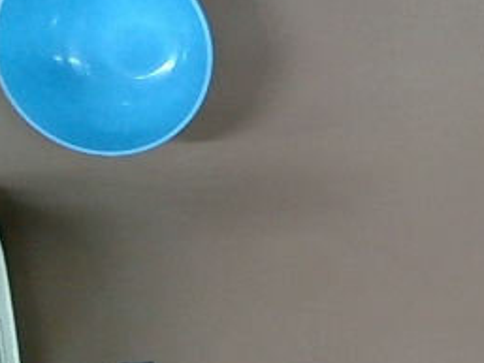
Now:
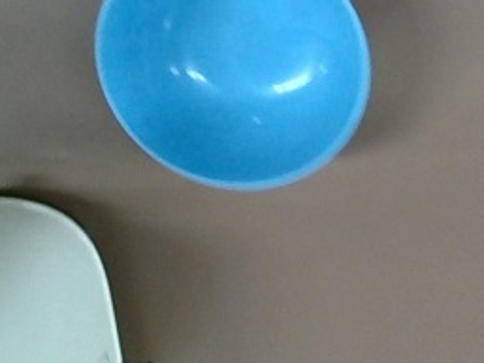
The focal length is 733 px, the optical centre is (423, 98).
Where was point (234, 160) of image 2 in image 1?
[107, 134]
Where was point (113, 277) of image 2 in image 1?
[8, 248]
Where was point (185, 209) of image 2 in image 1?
[74, 191]
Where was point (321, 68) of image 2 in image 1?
[178, 59]
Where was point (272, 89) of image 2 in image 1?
[139, 75]
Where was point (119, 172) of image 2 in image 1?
[16, 158]
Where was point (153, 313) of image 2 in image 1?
[45, 288]
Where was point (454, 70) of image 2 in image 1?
[297, 64]
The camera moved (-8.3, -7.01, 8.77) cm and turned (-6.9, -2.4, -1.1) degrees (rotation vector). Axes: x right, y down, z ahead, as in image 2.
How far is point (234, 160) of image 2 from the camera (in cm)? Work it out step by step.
Same point in image 1: (107, 134)
Lens distortion: small
Without the rotation = (107, 134) rotated by (6.9, 2.4, 1.1) degrees = (142, 40)
Disparity in y = 40 − 160 = -120 px
Pixels from centre = 40 − 98 = -58 px
Depth = (focal length × move down − pixels from centre × move ahead) ÷ disparity = (733 × (-7.01) − (-58) × 8.77) ÷ (-120) = (-5138.33 − (-508.66)) ÷ (-120) = -4629.67 ÷ (-120) = 38.6 cm
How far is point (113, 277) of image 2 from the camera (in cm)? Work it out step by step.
Same point in image 1: (8, 248)
Lens distortion: too large to triangulate
Estimated depth ≈ 46.5 cm
